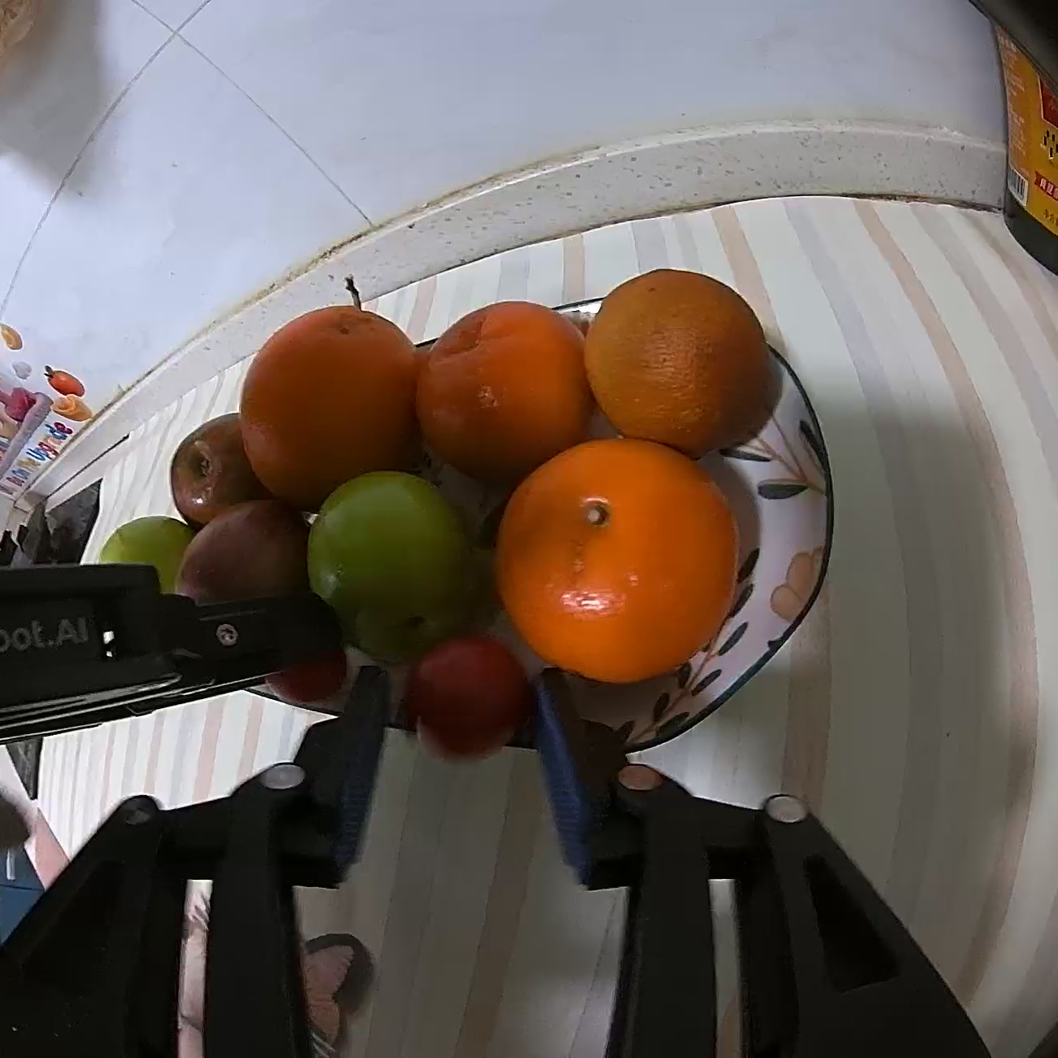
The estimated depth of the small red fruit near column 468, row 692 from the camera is 0.114 meters.
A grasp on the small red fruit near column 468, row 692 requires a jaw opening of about 0.029 meters.
